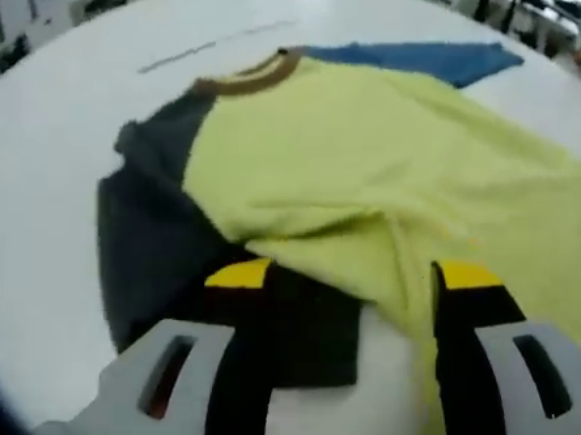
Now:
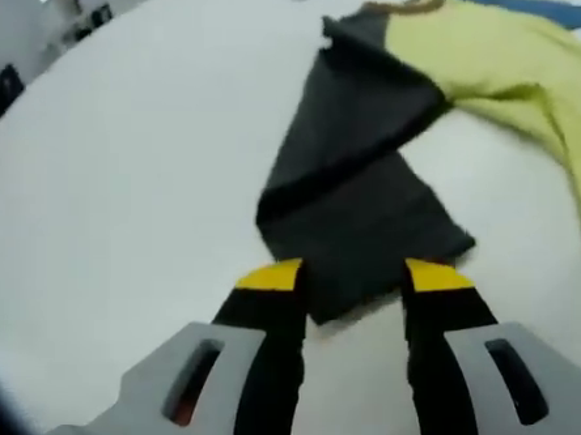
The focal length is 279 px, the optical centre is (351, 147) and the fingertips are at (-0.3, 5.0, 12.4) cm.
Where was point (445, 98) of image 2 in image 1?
[231, 244]
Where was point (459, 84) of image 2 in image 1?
[248, 224]
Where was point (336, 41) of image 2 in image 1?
[128, 160]
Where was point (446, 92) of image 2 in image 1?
[230, 236]
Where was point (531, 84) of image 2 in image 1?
[366, 215]
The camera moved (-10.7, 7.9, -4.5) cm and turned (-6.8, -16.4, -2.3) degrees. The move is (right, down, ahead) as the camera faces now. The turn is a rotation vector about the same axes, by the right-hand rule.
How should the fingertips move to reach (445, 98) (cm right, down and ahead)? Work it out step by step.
In image 1: (231, 244)
Lens distortion: too large to triangulate
Depth ≈ 21.2 cm
Right of the camera ≈ 7.5 cm
Down from the camera ≈ -3.9 cm
From the fingertips = (right, down, depth) − fingertips = (7.5, -3.9, 21.2) − (-0.3, 5.0, 12.4) = (7.8, -8.9, 8.8) cm
Would the fingertips close on that exact spot? no
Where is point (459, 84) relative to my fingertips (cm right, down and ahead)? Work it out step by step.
In image 1: (248, 224)
Lens distortion: too large to triangulate
Depth ≈ 21.4 cm
Right of the camera ≈ 9.0 cm
Down from the camera ≈ -5.2 cm
From the fingertips = (right, down, depth) − fingertips = (9.0, -5.2, 21.4) − (-0.3, 5.0, 12.4) = (9.3, -10.2, 9.0) cm
Would the fingertips close on that exact spot? no
